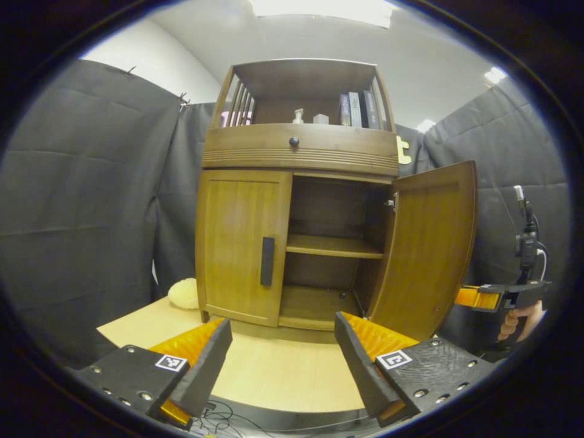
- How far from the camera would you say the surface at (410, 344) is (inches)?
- Roughly 3.0 inches.
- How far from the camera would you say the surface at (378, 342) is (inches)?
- Roughly 3.5 inches.
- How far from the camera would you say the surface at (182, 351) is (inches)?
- Roughly 2.8 inches.
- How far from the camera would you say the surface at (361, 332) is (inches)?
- Roughly 4.1 inches.
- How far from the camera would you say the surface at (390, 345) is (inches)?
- Roughly 3.2 inches.
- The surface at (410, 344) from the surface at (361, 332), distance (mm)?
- Straight line: 38 millimetres.
